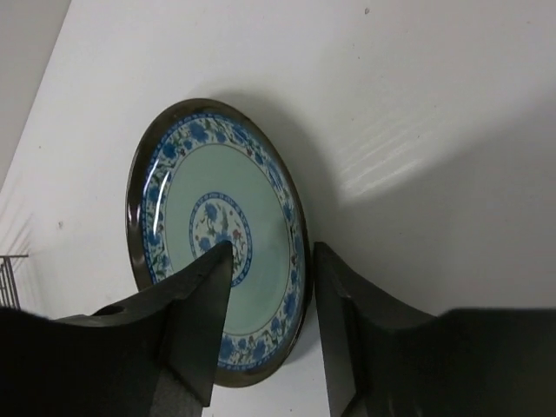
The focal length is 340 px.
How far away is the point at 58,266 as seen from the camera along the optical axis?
1.251 ft

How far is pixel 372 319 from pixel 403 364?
0.069 feet

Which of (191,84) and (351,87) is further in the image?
(191,84)

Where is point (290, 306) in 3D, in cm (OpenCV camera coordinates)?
(0.2, 4.5, 15.4)

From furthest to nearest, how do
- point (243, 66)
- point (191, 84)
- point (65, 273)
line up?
point (65, 273), point (191, 84), point (243, 66)

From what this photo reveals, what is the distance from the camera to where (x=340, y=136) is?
5.48 inches

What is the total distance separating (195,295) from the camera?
0.291 ft

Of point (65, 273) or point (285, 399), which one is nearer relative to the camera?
point (285, 399)

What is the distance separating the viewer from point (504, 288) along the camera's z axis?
0.11 m

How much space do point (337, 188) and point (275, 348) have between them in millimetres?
81

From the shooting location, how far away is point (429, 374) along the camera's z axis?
38 millimetres

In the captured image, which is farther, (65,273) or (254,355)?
(65,273)

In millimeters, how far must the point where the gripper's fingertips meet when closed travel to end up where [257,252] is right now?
22

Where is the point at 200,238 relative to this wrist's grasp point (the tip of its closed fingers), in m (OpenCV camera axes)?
(-0.044, 0.000, 0.049)

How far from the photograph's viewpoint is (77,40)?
0.939 ft

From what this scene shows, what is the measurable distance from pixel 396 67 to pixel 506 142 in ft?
0.15

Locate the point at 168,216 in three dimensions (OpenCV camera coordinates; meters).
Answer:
(-0.073, 0.007, 0.214)

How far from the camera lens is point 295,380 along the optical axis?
0.17m

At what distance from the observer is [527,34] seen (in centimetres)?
9.7

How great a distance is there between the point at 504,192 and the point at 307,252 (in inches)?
2.94

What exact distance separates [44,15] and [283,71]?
27.7 cm

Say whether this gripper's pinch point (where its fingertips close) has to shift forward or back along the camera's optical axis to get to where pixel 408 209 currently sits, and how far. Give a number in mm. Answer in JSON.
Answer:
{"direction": "back", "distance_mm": 25}

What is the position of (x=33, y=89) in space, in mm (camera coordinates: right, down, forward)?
(-271, -126, 363)

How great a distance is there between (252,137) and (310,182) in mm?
34

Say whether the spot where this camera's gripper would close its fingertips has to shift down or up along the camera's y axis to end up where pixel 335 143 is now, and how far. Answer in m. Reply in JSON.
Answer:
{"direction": "up", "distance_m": 0.045}

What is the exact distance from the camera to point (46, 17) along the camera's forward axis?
0.30 m

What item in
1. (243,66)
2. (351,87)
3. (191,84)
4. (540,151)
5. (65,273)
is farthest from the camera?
(65,273)
